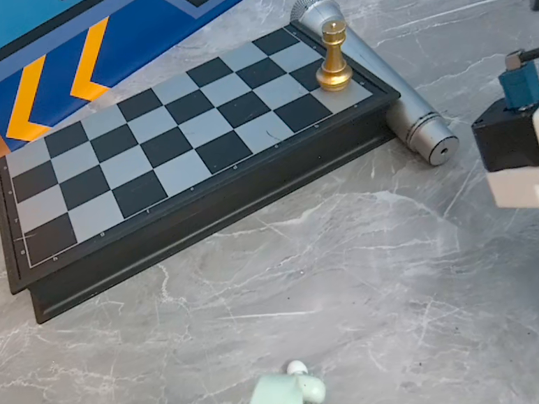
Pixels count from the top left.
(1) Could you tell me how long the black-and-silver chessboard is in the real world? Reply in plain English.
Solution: It measures roughly 31.3 centimetres.
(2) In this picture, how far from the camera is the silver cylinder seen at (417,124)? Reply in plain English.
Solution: Roughly 35.4 centimetres.
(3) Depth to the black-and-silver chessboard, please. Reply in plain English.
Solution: Looks like 35.9 centimetres.
